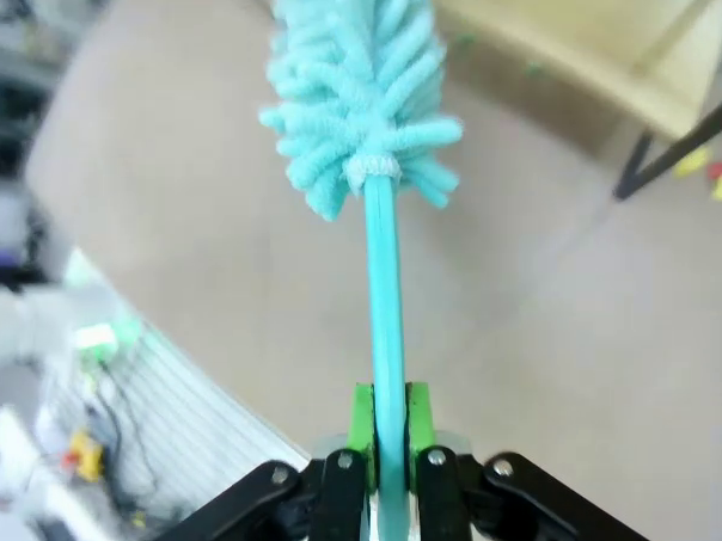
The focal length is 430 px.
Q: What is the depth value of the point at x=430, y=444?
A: The point at x=430, y=444 sits about 10.7 cm away.
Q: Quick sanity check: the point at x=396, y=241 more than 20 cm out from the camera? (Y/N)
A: N
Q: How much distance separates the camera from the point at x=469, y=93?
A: 38.5 cm from the camera.
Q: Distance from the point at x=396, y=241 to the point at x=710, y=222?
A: Close to 37.2 cm.
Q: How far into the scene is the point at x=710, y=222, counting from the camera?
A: About 31.2 cm.
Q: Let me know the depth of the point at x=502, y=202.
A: Maybe 37.6 cm.
